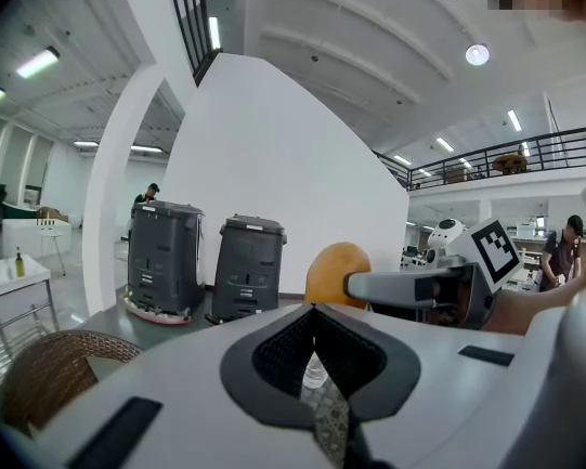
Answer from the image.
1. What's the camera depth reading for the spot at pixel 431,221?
Approx. 5.62 meters
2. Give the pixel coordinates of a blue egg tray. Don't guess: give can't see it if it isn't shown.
can't see it
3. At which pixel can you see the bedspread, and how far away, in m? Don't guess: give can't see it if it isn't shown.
can't see it
